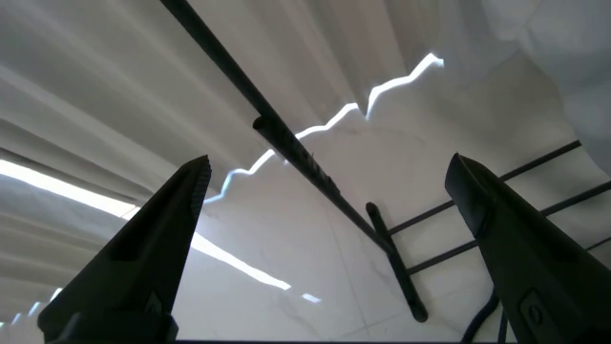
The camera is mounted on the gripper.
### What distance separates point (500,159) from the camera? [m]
~1.005 metres.

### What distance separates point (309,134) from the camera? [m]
~1.455 metres.

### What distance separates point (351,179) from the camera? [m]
~1.241 metres.

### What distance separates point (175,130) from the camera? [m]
~1.253 metres.

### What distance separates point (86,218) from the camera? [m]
~1.381 metres.

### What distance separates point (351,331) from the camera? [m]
~0.963 metres.

